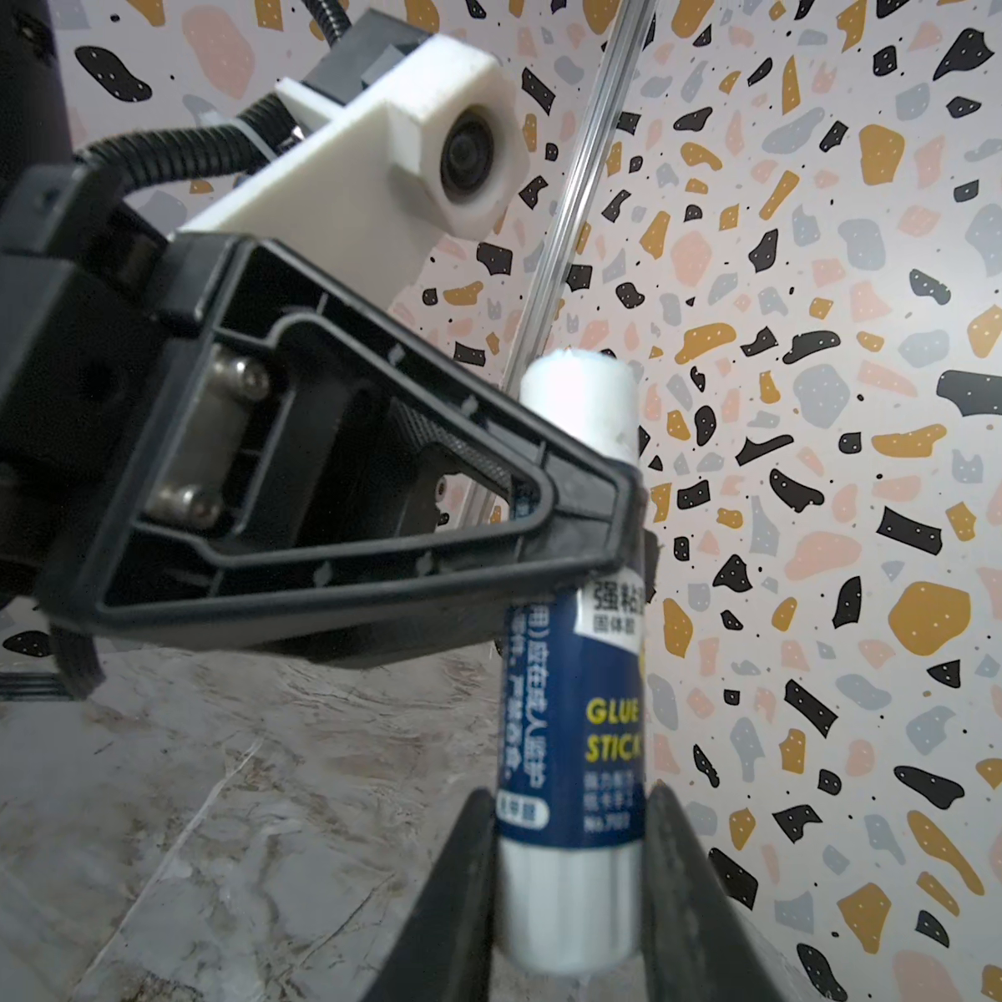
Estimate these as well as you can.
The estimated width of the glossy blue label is 2 cm.
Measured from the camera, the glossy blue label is 7 cm away.
